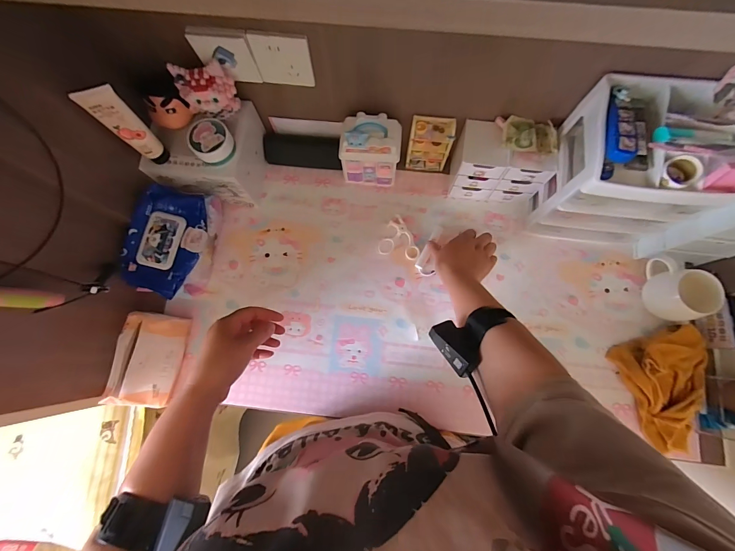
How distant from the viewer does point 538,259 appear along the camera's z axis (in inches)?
25.61

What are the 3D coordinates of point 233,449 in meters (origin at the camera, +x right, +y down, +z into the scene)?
(-0.419, 0.544, 1.035)

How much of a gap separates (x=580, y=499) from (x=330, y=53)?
575 millimetres

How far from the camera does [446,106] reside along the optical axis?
59.7 cm

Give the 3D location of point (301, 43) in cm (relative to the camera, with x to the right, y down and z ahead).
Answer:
(-9.4, -33.3, 47.4)

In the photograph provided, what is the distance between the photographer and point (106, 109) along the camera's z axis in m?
0.46

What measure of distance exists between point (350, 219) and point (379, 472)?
0.51 metres

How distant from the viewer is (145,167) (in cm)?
58.0

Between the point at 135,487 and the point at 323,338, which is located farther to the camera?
the point at 323,338

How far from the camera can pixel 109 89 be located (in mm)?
438

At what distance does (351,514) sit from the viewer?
8.37 inches

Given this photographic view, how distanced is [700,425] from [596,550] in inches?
25.21

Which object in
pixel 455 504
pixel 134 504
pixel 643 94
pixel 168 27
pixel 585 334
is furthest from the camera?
pixel 585 334

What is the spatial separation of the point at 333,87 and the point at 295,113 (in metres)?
0.11

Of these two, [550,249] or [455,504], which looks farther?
[550,249]

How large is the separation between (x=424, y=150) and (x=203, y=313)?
1.768ft

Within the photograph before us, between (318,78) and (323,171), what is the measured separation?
7.88 inches

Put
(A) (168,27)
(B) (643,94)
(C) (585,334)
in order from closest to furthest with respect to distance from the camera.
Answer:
(B) (643,94)
(A) (168,27)
(C) (585,334)

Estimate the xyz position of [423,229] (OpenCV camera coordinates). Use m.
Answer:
(0.114, -0.092, 0.666)

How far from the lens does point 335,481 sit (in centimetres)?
23.7

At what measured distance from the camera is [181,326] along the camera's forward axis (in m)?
0.63

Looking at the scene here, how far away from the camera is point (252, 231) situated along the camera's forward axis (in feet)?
2.22

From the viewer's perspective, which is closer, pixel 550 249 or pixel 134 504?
pixel 134 504
